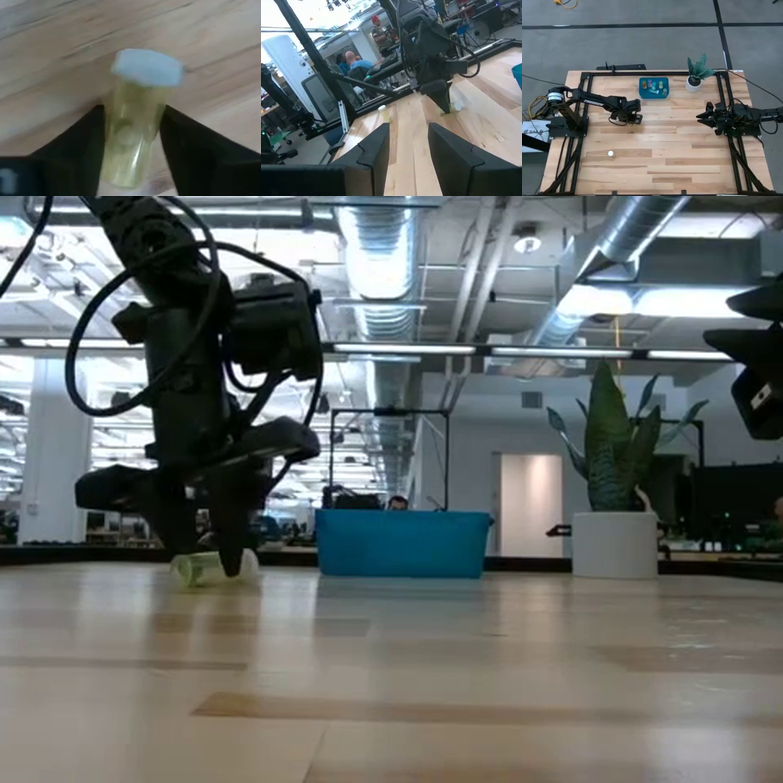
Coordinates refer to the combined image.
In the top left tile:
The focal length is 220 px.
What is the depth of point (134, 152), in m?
0.100
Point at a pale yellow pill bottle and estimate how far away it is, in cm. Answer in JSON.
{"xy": [134, 123], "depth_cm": 9.7}
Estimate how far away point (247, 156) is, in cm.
5.8
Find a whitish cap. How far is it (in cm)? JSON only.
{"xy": [148, 67], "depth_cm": 9.3}
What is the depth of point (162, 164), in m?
0.131
